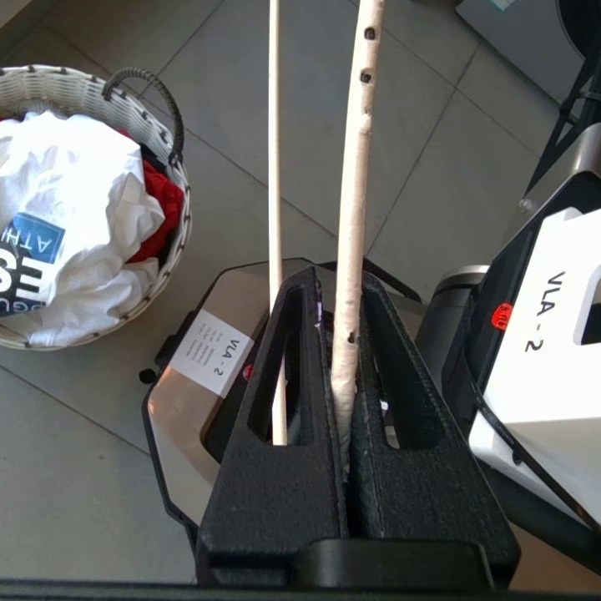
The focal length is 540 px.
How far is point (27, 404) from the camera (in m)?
0.936
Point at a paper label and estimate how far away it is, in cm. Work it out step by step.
Location: (215, 345)
Edges: (195, 382), (229, 324)
Apparent span = sqrt((229 - 195)^2 + (382 - 324)^2) = 67 px
Physical span ≈ 10.1 cm
Distance from the camera = focal length * physical span / apparent span = 540 * 10.1 / 67 = 81.4 cm
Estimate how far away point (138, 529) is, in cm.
96.3
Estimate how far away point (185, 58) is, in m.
1.193
